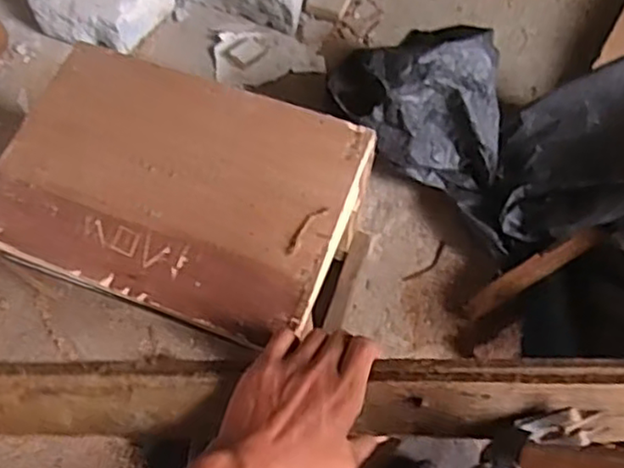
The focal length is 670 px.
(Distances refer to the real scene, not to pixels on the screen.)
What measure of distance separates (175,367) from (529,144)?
0.505 m

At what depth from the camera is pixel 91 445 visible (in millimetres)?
715

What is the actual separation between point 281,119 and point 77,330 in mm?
359

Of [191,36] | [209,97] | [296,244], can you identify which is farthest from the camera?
[191,36]

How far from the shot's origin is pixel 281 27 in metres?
0.914

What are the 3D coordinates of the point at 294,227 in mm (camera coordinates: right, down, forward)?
(-16, -6, 576)

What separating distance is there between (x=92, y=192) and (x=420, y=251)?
0.390 meters

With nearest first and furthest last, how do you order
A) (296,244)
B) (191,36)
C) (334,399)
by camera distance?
(334,399)
(296,244)
(191,36)

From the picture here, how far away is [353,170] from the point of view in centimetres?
59.8

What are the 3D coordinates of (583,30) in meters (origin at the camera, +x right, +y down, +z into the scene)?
(0.366, -0.276, 0.914)

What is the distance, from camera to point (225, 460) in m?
0.424

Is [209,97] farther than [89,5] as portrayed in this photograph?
No

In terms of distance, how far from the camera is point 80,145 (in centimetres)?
61.3

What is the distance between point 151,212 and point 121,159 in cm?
6.0

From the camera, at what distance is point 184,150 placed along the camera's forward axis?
609 millimetres

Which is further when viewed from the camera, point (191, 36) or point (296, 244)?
point (191, 36)

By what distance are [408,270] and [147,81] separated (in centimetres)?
36.7

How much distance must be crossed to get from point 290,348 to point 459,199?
15.01 inches

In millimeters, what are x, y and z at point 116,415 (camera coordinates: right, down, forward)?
(-141, 130, 481)

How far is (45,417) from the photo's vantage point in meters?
0.480

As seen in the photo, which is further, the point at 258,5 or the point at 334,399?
the point at 258,5

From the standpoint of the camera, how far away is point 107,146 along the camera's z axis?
2.003ft

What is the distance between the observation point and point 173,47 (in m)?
0.926
